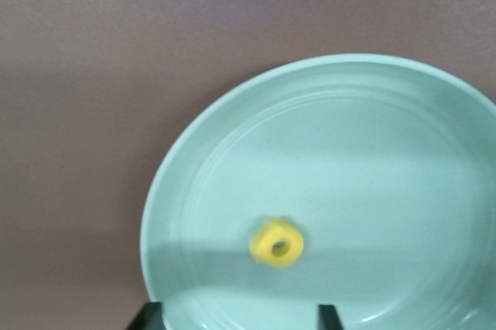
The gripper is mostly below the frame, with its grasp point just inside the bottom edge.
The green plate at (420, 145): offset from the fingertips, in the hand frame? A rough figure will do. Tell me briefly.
About 9 cm right, 8 cm up and 3 cm forward.
